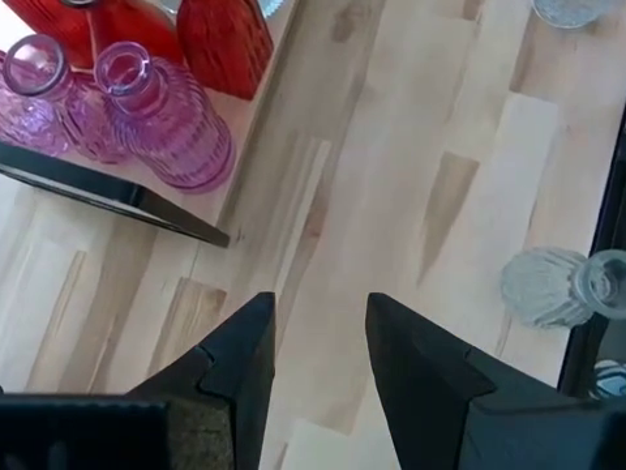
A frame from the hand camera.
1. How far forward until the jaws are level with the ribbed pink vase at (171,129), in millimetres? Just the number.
153
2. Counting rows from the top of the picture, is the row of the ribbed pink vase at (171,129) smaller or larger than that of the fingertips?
smaller
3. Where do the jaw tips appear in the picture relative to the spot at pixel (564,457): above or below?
above
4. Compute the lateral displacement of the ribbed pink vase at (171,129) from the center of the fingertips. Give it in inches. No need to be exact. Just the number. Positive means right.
-3
